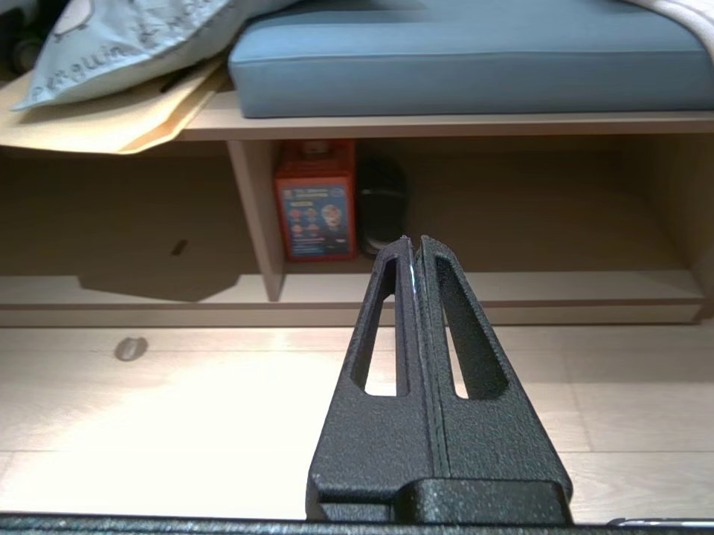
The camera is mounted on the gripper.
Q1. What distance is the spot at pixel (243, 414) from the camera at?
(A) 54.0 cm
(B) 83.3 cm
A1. B

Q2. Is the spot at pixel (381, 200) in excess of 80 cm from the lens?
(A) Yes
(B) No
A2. A

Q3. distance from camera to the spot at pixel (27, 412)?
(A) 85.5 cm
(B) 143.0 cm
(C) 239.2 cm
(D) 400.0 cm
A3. A

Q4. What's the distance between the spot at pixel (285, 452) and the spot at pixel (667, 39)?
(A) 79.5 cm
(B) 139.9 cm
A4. A

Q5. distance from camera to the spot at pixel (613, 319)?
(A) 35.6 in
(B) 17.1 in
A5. A

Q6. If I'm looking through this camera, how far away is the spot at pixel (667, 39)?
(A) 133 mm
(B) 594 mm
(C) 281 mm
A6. B

